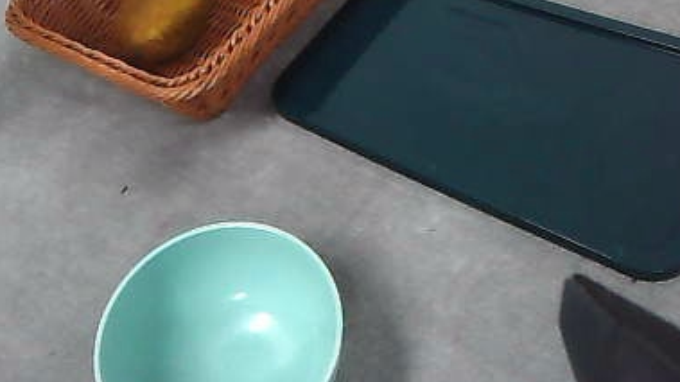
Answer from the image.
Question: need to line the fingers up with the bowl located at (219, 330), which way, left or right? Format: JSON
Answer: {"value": "left"}

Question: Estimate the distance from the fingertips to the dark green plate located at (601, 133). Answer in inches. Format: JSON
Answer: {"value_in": 15.5}

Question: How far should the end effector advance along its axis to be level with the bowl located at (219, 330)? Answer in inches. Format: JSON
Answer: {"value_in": 9.9}

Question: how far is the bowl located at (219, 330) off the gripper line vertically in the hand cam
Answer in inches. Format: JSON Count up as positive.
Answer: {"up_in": -7.5}

